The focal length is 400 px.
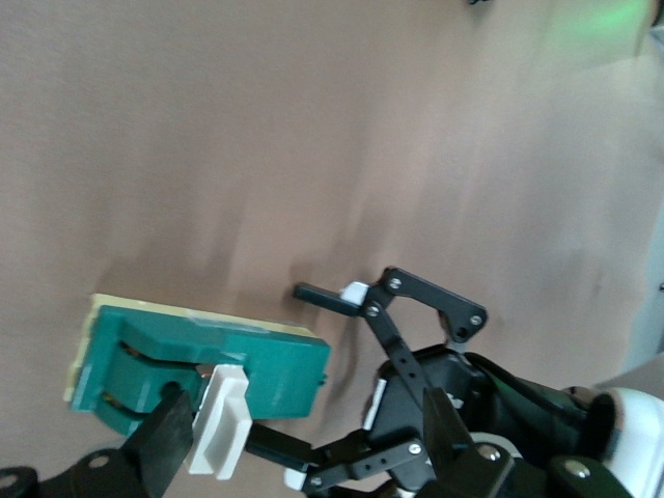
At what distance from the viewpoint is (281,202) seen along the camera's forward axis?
0.224 m

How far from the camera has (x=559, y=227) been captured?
1.343 ft

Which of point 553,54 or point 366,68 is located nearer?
point 366,68

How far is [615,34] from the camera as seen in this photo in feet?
1.305

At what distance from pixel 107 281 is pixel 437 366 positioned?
168 millimetres

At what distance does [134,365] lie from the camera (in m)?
0.154

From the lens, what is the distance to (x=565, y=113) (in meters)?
0.373

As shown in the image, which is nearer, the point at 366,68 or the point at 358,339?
the point at 366,68

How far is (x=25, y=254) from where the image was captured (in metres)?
0.162

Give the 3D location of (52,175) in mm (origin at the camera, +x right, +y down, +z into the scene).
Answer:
(-115, -31, 162)

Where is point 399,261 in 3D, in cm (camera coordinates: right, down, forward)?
(4.7, 0.8, 28.7)

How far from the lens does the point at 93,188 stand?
0.171m

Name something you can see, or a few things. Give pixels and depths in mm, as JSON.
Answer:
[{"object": "white lever", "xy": [221, 420], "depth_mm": 151}]

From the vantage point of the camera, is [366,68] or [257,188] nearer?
[257,188]

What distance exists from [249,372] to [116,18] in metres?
0.166

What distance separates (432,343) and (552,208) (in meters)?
0.192

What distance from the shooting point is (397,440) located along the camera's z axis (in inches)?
8.59

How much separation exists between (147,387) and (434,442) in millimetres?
107
